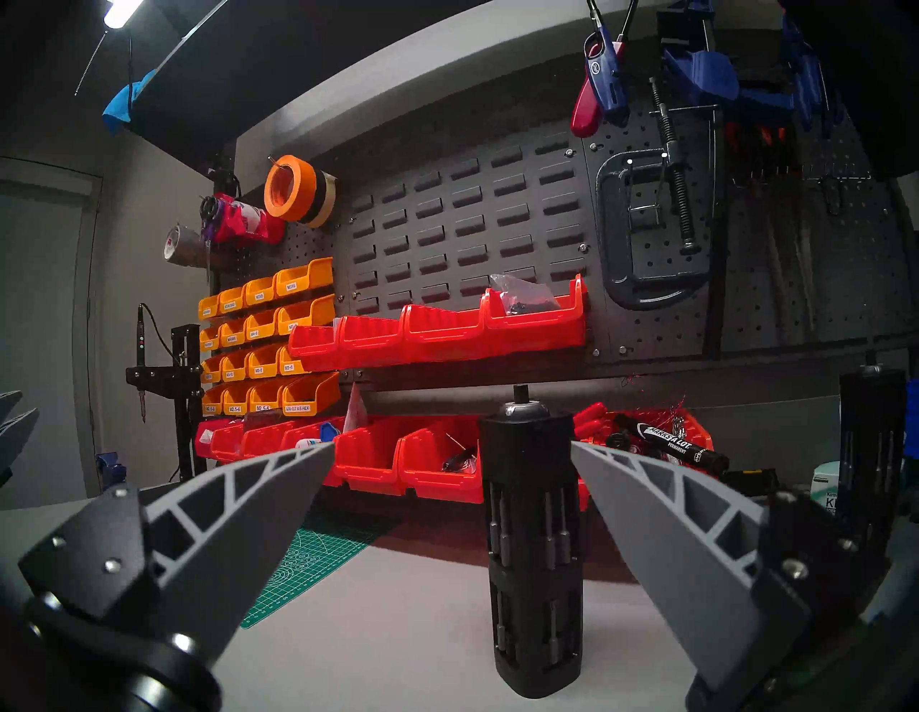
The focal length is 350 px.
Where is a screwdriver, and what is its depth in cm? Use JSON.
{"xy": [535, 547], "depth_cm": 20.4}
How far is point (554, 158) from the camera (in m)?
0.506
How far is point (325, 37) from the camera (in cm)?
57.4
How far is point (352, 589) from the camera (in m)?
0.352
